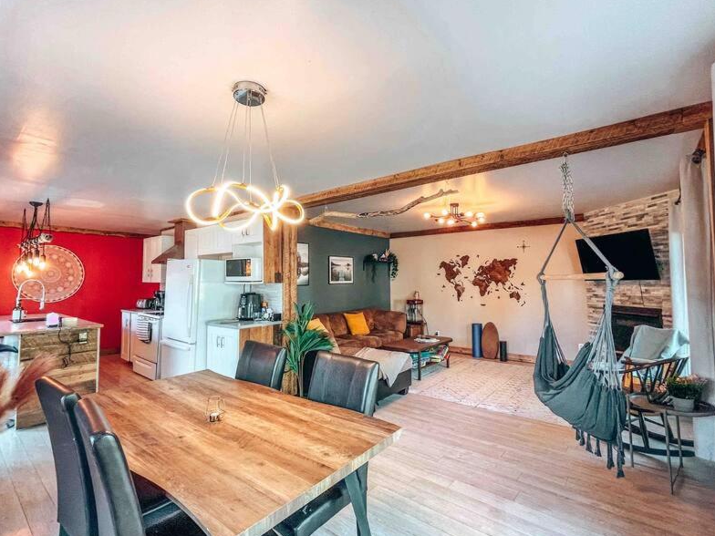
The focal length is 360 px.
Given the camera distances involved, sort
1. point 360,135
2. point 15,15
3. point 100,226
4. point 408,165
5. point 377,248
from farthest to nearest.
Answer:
1. point 377,248
2. point 100,226
3. point 408,165
4. point 360,135
5. point 15,15

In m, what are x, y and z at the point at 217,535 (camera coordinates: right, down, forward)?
(-0.37, 0.71, 0.95)

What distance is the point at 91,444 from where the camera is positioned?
95cm

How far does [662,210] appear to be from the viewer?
4407 mm

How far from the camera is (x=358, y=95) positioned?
6.48ft

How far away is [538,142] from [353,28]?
71.4 inches

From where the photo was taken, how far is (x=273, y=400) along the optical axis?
2.02 metres

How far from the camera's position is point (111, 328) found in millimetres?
6645

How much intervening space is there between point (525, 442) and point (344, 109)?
316 cm

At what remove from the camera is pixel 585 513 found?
231 cm

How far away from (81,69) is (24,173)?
2.36m

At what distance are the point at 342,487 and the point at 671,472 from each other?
2.47 metres

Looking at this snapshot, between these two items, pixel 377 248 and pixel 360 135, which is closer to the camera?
pixel 360 135

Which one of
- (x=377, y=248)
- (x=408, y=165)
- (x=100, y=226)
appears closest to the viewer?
(x=408, y=165)

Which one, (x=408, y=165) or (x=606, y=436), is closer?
(x=606, y=436)

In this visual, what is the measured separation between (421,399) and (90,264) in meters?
6.23

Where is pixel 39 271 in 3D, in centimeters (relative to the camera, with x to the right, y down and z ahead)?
(-513, 5, 555)

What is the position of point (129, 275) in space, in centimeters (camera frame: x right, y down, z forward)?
(-451, 15, 688)

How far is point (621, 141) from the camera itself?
2495mm

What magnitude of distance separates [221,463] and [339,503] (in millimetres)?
600

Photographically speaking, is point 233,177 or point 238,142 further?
point 233,177

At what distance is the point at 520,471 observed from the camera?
280 centimetres

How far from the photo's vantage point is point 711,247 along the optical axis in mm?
2454
